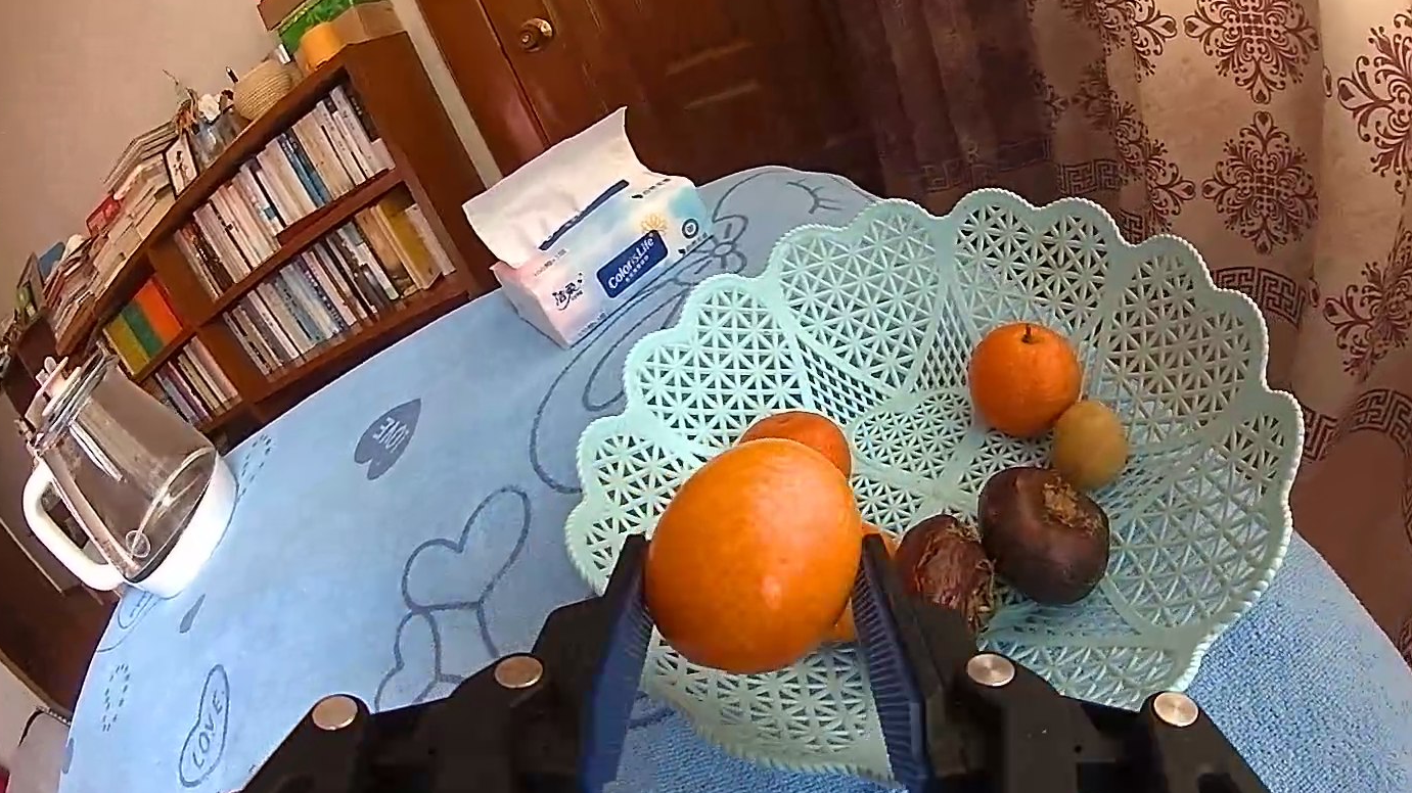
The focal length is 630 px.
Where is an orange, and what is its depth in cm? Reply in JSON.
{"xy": [752, 555], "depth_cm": 9.9}
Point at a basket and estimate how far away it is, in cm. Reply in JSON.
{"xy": [1166, 361], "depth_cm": 17.8}
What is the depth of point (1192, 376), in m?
0.164
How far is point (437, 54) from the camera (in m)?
1.071
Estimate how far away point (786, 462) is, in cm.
11.0
